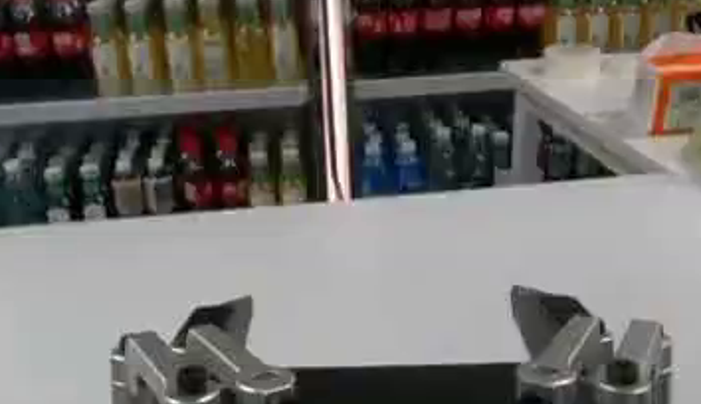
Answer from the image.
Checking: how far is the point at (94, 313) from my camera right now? Approx. 517 mm.
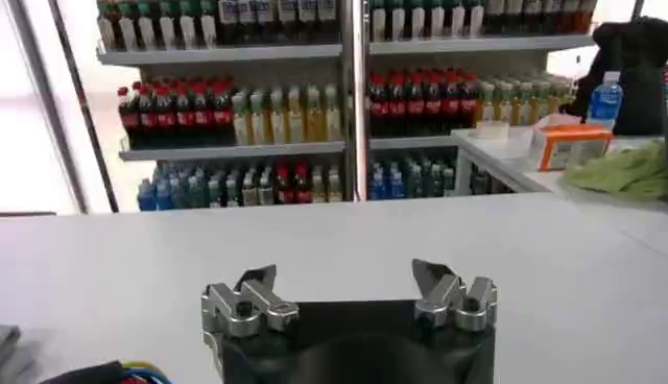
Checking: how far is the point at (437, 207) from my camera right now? Approx. 637 mm.
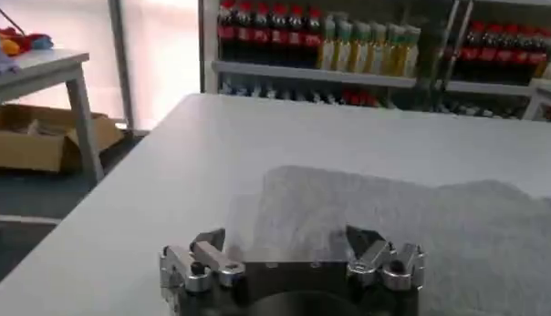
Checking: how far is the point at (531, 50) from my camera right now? Approx. 1307 mm.
